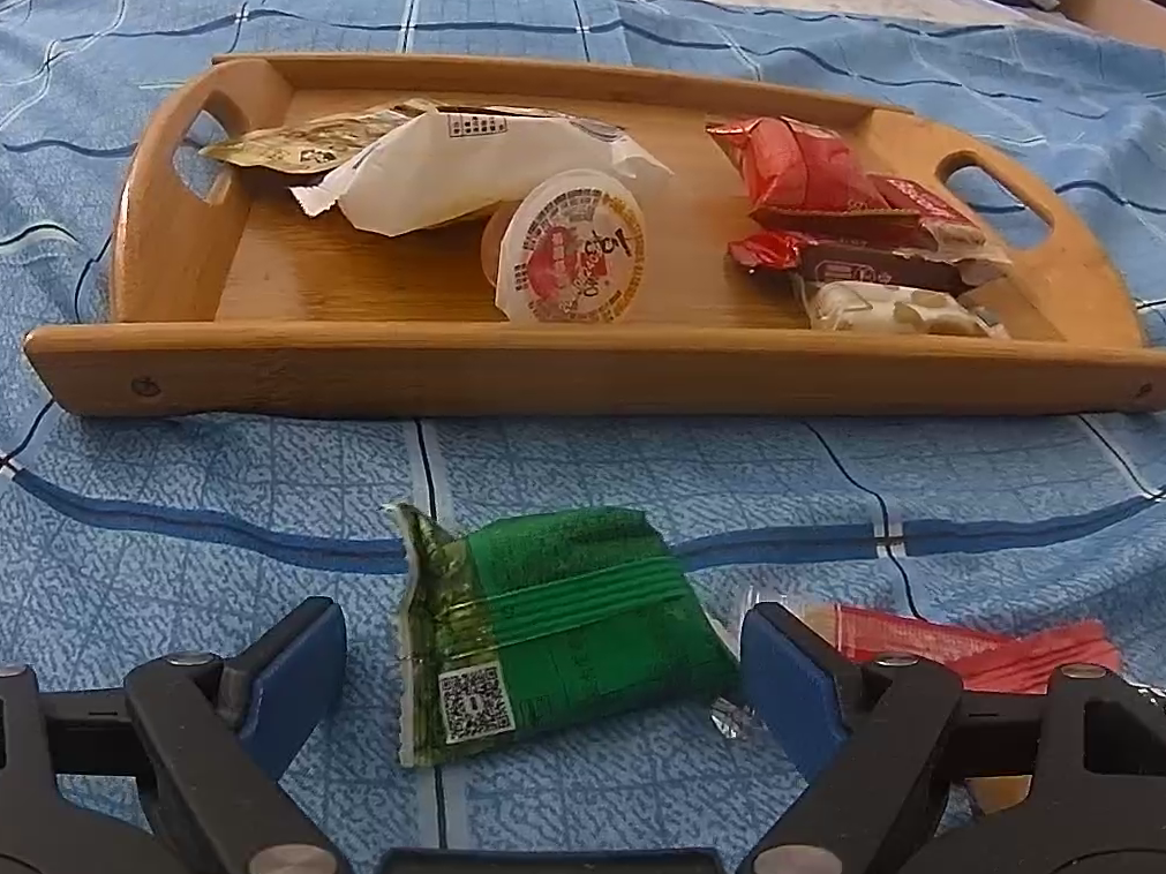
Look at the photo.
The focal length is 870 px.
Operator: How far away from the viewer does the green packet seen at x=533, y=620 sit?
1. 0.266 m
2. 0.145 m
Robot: 2. 0.145 m
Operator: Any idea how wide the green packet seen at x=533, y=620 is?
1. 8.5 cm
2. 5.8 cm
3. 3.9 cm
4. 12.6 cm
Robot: 3. 3.9 cm
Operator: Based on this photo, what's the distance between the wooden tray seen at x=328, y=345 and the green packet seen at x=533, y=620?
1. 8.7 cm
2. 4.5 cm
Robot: 1. 8.7 cm
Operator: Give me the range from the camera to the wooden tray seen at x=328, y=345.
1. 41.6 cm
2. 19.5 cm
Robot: 2. 19.5 cm
